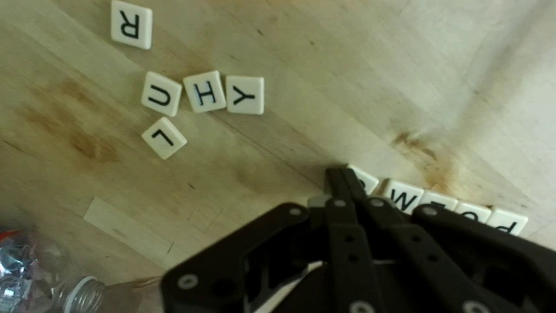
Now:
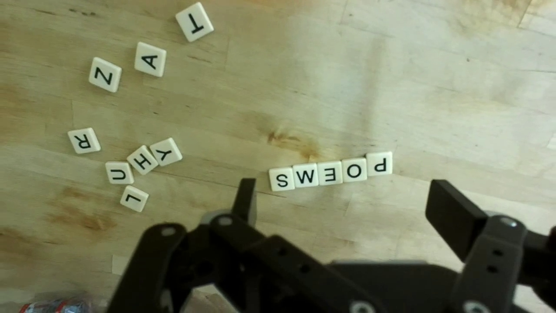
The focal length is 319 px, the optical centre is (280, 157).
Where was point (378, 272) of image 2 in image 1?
on the gripper
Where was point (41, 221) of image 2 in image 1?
[11, 112]
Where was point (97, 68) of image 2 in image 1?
out of view
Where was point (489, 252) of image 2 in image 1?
on the gripper
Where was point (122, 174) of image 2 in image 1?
[165, 99]
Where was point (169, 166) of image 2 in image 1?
[238, 117]
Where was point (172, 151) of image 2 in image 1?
[255, 98]
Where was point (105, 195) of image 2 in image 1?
[123, 116]
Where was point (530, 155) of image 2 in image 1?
out of view
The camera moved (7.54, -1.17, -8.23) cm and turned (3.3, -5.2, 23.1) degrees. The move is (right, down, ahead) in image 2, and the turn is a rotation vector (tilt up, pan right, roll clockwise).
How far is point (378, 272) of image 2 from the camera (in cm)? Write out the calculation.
Match in image 1: it moves with the camera, so can't triangulate
Depth by eye: about 9.1 cm
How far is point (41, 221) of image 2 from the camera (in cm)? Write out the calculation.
Match in image 1: (11, 112)
Lens distortion: small
Without the rotation = (11, 112) rotated by (-3.3, 5.2, -23.1) degrees = (63, 229)
Parallax in x = 63 - 41 = 22 px
Pixels from centre = 63 - 280 = -217 px
Depth = (focal length * move right - pixels from centre * move ahead) / parallax = (319 * 7.54 - (-217) * (-8.23)) / 22 = (2405.26 - 1785.91) / 22 = 619.35 / 22 = 28.2 cm
